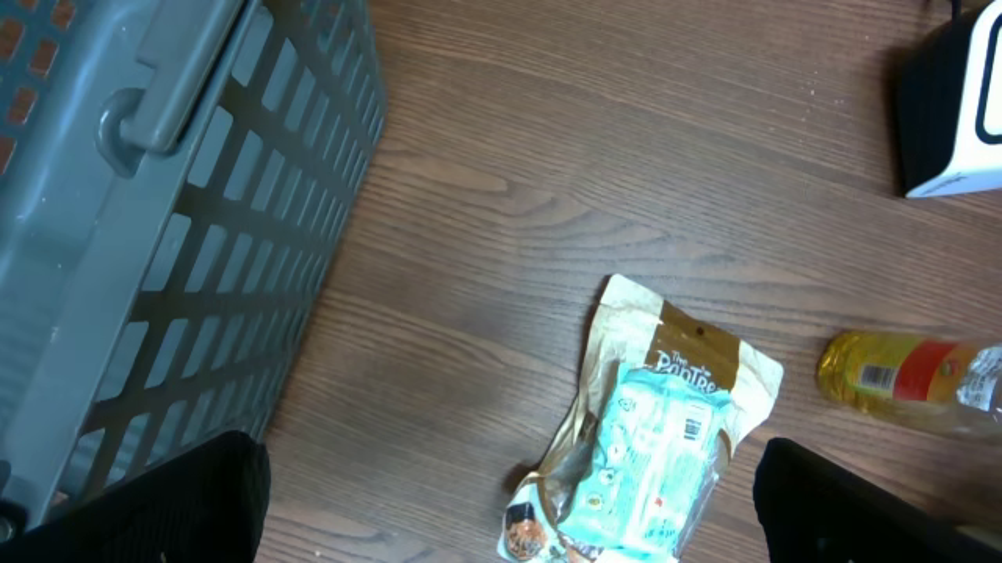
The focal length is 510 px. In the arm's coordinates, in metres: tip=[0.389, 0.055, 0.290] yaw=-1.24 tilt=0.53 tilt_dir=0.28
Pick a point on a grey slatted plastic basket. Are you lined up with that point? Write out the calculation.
Grey slatted plastic basket: at (193, 108)
Spot straight below the gripper: (489, 355)
Gap right in the image: about -0.084 m
Gap up in the image: about 0.085 m
Image right, in the arm's axes = (cos(yaw), sin(yaw)) = (cos(-1.24), sin(-1.24)) = (0.325, -0.946)
Image up, in the arm's axes = (-sin(yaw), cos(yaw)) = (0.946, 0.325)
Move = gap right * image right + gap up * image up = -0.084 * (0.325, -0.946) + 0.085 * (0.946, 0.325) = (0.053, 0.107) m
New position = tip + move = (0.389, 0.055) + (0.053, 0.107) = (0.442, 0.162) m
Length of the move = sqrt(0.053^2 + 0.107^2) = 0.119 m
Lined up (within 0.02 m)? 0.119 >= 0.02, so no
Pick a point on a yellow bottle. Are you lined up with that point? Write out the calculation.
Yellow bottle: at (916, 380)
Spot straight below the gripper: (489, 355)
Gap right in the image: about 0.263 m
Gap up in the image: about -0.009 m
Image right, in the arm's axes = (cos(yaw), sin(yaw)) = (cos(-1.24), sin(-1.24)) = (0.325, -0.946)
Image up, in the arm's axes = (-sin(yaw), cos(yaw)) = (0.946, 0.325)
Move = gap right * image right + gap up * image up = 0.263 * (0.325, -0.946) + (-0.009) * (0.946, 0.325) = (0.077, -0.252) m
New position = tip + move = (0.389, 0.055) + (0.077, -0.252) = (0.466, -0.197) m
Length of the move = sqrt(0.077^2 + (-0.252)^2) = 0.264 m
Lined up (within 0.02 m)? 0.264 >= 0.02, so no
